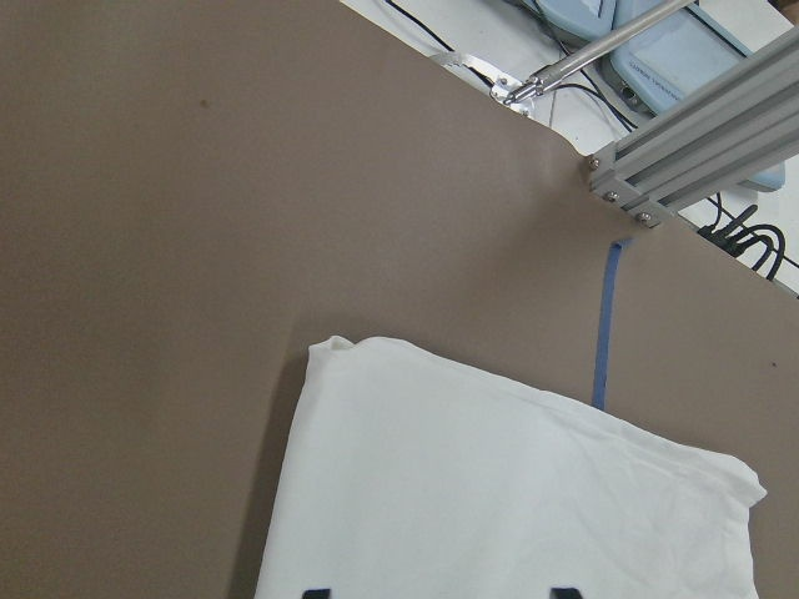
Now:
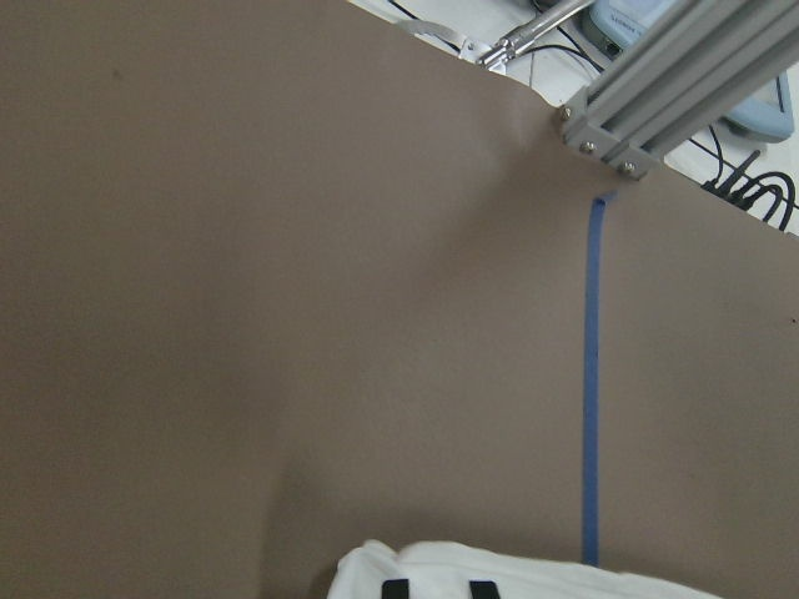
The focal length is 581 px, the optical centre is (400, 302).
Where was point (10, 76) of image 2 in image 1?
[116, 98]
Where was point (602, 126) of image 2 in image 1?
[627, 180]
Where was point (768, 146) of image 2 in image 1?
[760, 195]
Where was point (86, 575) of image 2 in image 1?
[174, 559]
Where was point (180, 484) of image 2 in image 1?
[253, 483]
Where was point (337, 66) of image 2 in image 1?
[398, 105]
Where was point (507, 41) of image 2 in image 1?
[537, 79]
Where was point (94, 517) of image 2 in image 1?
[181, 507]
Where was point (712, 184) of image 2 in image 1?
[709, 229]
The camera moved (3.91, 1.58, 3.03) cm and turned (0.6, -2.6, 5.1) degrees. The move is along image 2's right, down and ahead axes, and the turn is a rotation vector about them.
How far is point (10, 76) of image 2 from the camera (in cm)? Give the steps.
Match in image 1: (116, 98)
Lens distortion: small
Without the rotation = (116, 98) rotated by (-0.6, 2.6, -5.1) degrees = (133, 133)
Disparity in x = 133 − 10 = 123 px
Pixels from centre = 133 − 400 = -267 px
Depth = (focal length × move right − pixels from centre × move ahead) / disparity = (581 × 3.91 − (-267) × 3.03) / 123 = (2271.71 − (-809.01)) / 123 = 3080.72 / 123 = 25.0 cm
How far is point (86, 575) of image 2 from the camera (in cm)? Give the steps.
Match in image 1: (174, 559)
Lens distortion: small
Without the rotation = (174, 559) rotated by (-0.6, 2.6, -5.1) degrees = (226, 580)
Disparity in x = 226 − 86 = 140 px
Pixels from centre = 226 − 400 = -174 px
Depth = (focal length × move right − pixels from centre × move ahead) / disparity = (581 × 3.91 − (-174) × 3.03) / 140 = (2271.71 − (-527.22)) / 140 = 2798.93 / 140 = 20.0 cm
